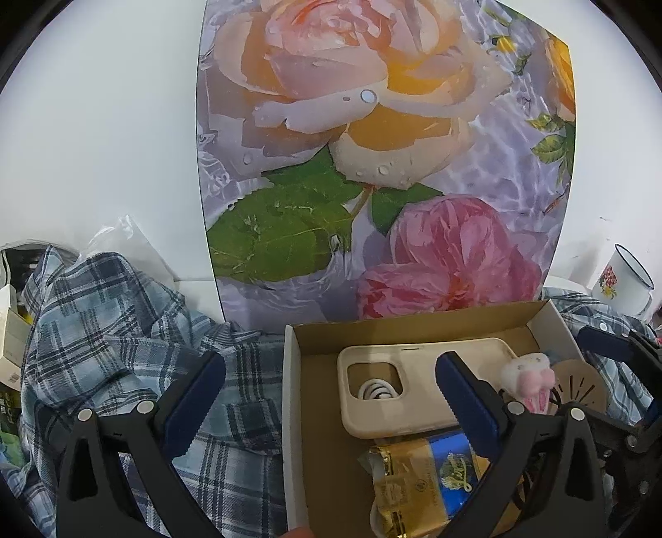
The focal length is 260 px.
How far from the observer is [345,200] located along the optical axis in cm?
15.3

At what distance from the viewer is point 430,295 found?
0.188m

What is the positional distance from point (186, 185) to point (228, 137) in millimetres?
86

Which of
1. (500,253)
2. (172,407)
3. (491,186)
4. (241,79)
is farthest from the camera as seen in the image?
(500,253)

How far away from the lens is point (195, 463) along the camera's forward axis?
4.65 inches

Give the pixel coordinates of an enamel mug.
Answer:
[625,282]

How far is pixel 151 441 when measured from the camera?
0.157 feet

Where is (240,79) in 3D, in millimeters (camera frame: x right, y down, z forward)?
(-55, -122, 112)

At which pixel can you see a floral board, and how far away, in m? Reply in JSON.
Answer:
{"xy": [385, 166], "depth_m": 0.142}

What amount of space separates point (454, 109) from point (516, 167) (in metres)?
0.064

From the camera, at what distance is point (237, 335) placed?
0.182m

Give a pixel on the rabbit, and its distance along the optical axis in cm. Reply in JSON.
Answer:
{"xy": [528, 379], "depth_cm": 11.5}

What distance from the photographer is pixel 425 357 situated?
175 millimetres

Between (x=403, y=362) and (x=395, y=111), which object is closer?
(x=395, y=111)

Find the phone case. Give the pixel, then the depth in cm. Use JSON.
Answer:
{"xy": [414, 385], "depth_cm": 15.5}

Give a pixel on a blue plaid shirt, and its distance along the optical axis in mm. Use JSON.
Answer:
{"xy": [124, 339], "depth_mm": 141}

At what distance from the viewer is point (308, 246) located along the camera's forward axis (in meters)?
0.168

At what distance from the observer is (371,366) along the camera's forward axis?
0.176m

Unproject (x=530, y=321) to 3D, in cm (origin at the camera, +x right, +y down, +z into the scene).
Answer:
(20.1, 4.2, 19.5)

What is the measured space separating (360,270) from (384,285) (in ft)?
0.074

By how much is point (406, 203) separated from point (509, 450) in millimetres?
145

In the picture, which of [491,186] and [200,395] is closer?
[200,395]
